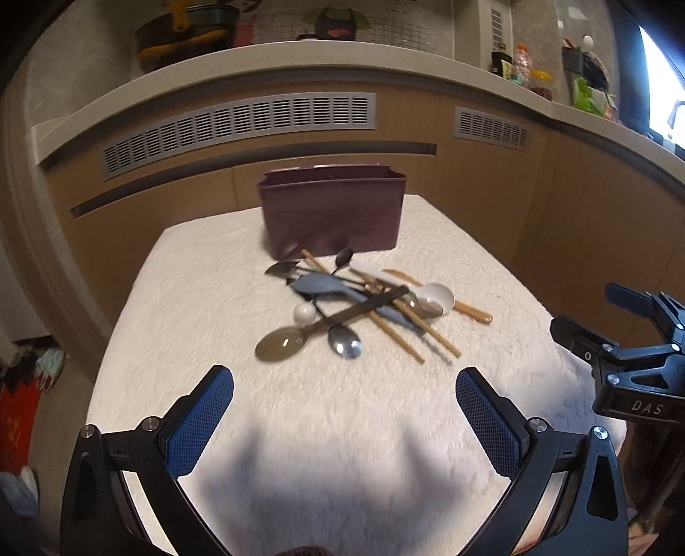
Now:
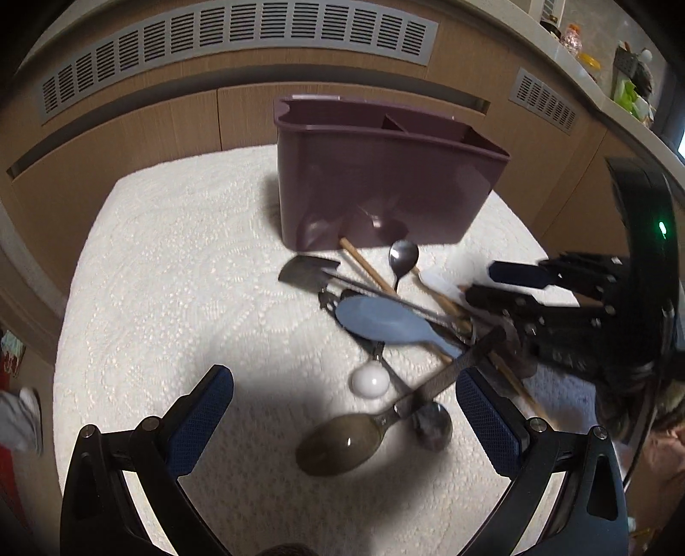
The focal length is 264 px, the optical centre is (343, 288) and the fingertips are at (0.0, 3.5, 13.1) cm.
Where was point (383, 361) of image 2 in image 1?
[316, 305]
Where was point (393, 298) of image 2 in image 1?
[328, 274]
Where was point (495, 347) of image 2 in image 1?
[399, 297]
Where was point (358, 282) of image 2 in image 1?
[308, 269]
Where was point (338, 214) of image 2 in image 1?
[299, 234]
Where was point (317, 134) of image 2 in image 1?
[282, 190]
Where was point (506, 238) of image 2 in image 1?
[441, 242]
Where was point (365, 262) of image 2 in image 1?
[315, 259]
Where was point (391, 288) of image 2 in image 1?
[330, 272]
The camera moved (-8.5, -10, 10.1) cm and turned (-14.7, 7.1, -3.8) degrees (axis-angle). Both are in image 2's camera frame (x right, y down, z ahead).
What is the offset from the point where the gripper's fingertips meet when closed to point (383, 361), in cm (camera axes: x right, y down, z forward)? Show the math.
In image 1: (316, 305)
Lens distortion: small
With the camera's turn undone = (316, 305) rotated by (14.7, -7.1, 3.8) degrees = (283, 233)
Shift in y = 233 - 361 = -128 px
Pixels from centre = 233 - 288 = -55 px
Depth = (focal length · move down - pixels from centre · move ahead) / shift = (264 · (-10) - (-55) · 10.1) / (-128) = (-2640 - (-555.5)) / (-128) = -2084.5 / (-128) = 16.3 cm
Right of the camera ≈ 2.6 cm
Down from the camera ≈ 4.6 cm
Offset = (right, down, depth) - fingertips = (2.6, 4.6, 16.3) - (0.0, 3.5, 13.1) = (2.6, 1.1, 3.2) cm
Between the fingers? no
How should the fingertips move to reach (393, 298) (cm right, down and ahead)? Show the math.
In image 1: (328, 274)
Lens distortion: small
With the camera's turn undone = (328, 274) rotated by (14.7, -7.1, 3.8) degrees = (296, 201)
Shift in x = 296 - 393 = -97 px
Pixels from centre = 296 - 343 = -47 px
Depth = (focal length · move right - pixels from centre · move ahead) / shift = (264 · (-8.5) - (-47) · 10.1) / (-97) = (-2244 - (-474.7)) / (-97) = -1769.3 / (-97) = 18.2 cm
Right of the camera = (x - centre x) · depth / focal length = (393 - 343) · 18.2 / 264 = 3.4 cm
Down from the camera = (y - centre y) · depth / focal length = (298 - 288) · 18.2 / 264 = 0.7 cm
Offset = (right, down, depth) - fingertips = (3.4, 0.7, 18.2) - (0.0, 3.5, 13.1) = (3.4, -2.8, 5.1) cm
Between the fingers? no
